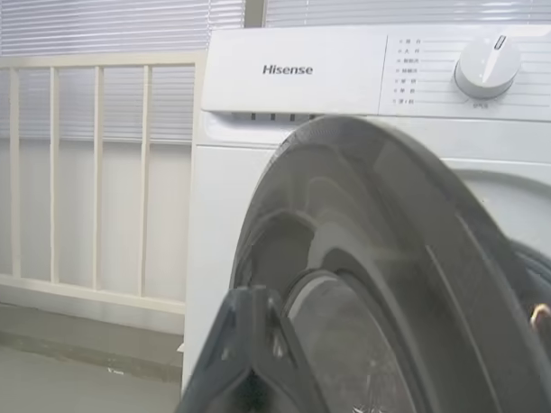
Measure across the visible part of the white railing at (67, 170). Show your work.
True size ≈ 74.1 cm
Edges: (66, 55), (70, 297)
Apparent size = √((70 - 66)² + (297 - 55)²) = 242 px
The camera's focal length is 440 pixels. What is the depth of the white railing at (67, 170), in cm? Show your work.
Depth = focal length · true size / apparent size = 440 · 74.1 / 242 = 134.7 cm
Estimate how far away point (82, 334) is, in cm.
139.1
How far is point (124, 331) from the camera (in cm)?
143.5
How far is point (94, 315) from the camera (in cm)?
147.8
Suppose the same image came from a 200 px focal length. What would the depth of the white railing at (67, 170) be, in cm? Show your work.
Depth = focal length · true size / apparent size = 200 · 74.1 / 242 = 61.2 cm
